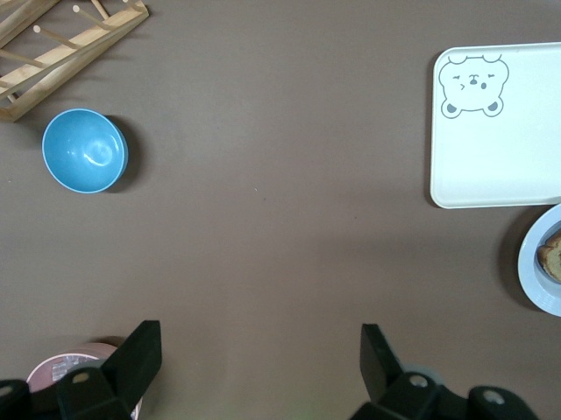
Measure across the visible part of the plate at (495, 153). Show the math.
Physical size: about 26.8 cm
Edge pixels: (495, 45), (495, 206)
Size in the image = 206 - 45 = 161 px
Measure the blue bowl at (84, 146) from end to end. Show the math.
Physical size: about 13.5 cm
Edge pixels: (55, 178), (112, 122)
Size in the image = sqrt((112 - 55)^2 + (178 - 122)^2) = 80 px
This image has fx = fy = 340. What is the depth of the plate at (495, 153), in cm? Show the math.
Distance = focal length * physical size / size in the image = 340 * 26.8 / 161 = 56.6 cm
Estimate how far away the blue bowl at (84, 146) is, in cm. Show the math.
Distance = focal length * physical size / size in the image = 340 * 13.5 / 80 = 57.4 cm
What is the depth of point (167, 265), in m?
0.629
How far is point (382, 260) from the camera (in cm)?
62.1
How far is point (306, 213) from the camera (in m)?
0.609
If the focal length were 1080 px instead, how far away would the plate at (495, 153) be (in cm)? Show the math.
Distance = focal length * physical size / size in the image = 1080 * 26.8 / 161 = 179.8 cm
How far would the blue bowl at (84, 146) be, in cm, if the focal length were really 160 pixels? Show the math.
Distance = focal length * physical size / size in the image = 160 * 13.5 / 80 = 27.0 cm
